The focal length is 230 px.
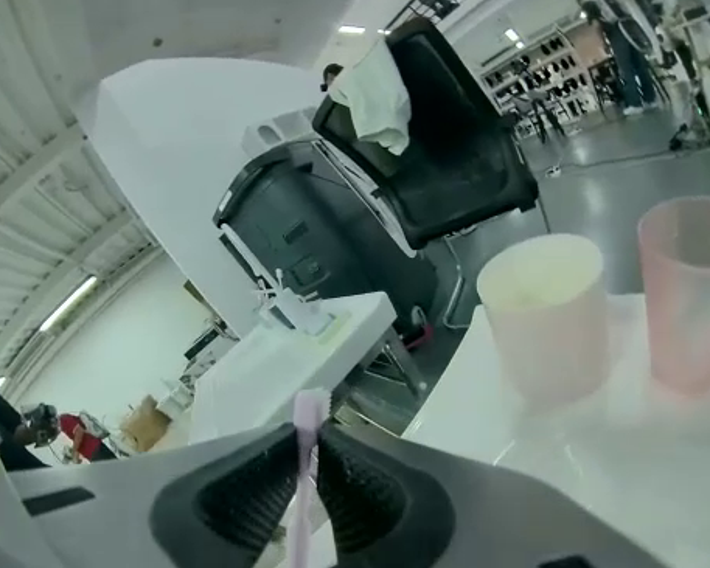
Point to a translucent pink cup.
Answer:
[695, 301]

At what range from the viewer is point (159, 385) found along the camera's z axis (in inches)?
113.01

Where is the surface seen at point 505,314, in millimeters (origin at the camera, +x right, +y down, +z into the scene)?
(87, 16, 128)

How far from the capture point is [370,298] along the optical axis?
17.16 inches

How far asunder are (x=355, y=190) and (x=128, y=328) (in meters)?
4.217

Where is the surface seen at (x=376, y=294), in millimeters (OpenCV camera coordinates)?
(40, 18, 434)

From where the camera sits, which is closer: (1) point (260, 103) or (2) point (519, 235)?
(2) point (519, 235)

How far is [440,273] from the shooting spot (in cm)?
141.5

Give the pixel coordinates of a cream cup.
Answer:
(544, 317)

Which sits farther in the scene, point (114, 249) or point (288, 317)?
point (114, 249)

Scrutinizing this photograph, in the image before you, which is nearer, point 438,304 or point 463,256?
point 438,304

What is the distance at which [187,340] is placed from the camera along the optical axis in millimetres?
3266

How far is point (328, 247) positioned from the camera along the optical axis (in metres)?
0.901

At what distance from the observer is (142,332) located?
9.395 ft

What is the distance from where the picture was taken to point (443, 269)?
4.685 feet

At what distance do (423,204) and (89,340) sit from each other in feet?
16.078

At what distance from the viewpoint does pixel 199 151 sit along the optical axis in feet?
5.494

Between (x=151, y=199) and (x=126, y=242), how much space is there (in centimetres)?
286.4

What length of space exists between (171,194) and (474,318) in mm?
1361
